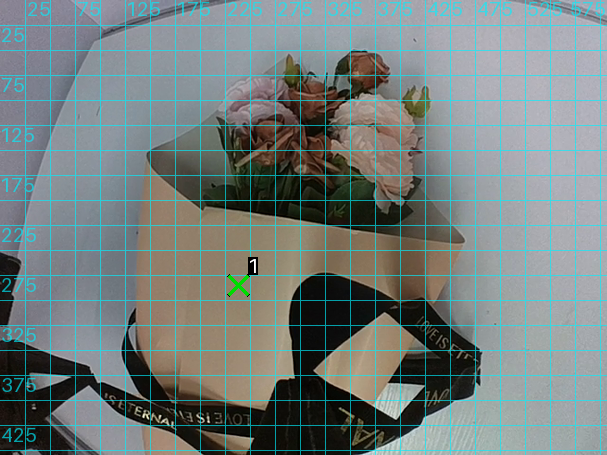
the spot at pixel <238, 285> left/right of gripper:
left
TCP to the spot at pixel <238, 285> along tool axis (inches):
5.4
